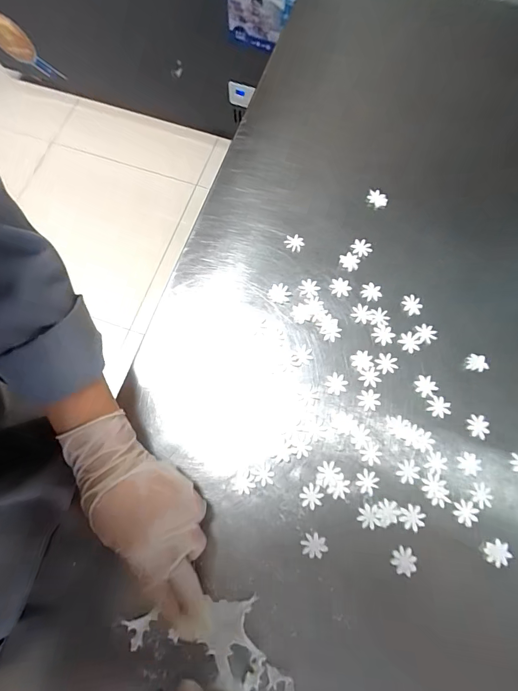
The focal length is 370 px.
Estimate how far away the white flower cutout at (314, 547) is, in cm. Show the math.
Endpoints: (300, 545), (327, 545)
Actual size ≈ 2.3 cm
Apparent size = 327 - 300 = 27 px
Distance = focal length * actual size / apparent size = 370 * 2.3 / 27 = 31.5 cm
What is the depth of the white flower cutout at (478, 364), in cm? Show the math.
Endpoints: (464, 365), (488, 365)
Actual size ≈ 2.5 cm
Apparent size = 488 - 464 = 24 px
Distance = focal length * actual size / apparent size = 370 * 2.5 / 24 = 38.5 cm
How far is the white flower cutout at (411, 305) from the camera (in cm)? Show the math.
Endpoints: (401, 305), (422, 305)
Actual size ≈ 2.2 cm
Apparent size = 422 - 401 = 21 px
Distance = focal length * actual size / apparent size = 370 * 2.2 / 21 = 38.8 cm
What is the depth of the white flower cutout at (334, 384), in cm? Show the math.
Endpoints: (324, 384), (347, 384)
Actual size ≈ 2.3 cm
Apparent size = 347 - 324 = 23 px
Distance = focal length * actual size / apparent size = 370 * 2.3 / 23 = 37.0 cm
